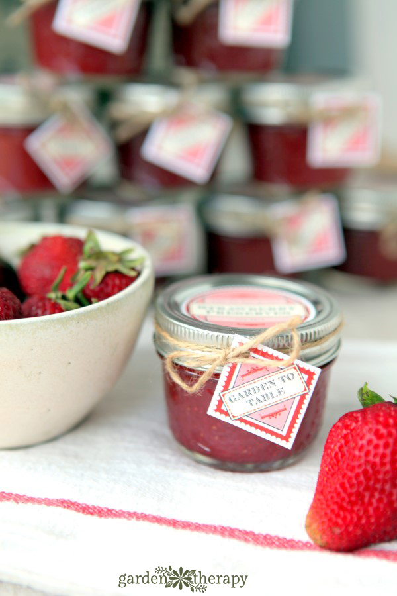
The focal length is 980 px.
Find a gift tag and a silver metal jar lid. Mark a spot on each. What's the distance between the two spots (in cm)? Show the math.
Gift tag: at (265, 395), depth ≈ 35.2 cm
Silver metal jar lid: at (237, 310), depth ≈ 38.1 cm
Difference in the image plane ≈ 3.1 cm
Depth difference = 38.1 − 35.2 = 2.9 cm
Total distance = √(difference in the image plane² + depth difference²) = √(3.1² + 2.9²) = 4.2 cm
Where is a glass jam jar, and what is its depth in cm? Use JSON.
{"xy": [218, 329], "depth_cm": 35.5}
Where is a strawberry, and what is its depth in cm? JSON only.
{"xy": [106, 270], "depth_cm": 38.6}
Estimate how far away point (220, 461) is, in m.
0.371
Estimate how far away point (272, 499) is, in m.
0.356
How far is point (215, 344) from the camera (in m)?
0.353
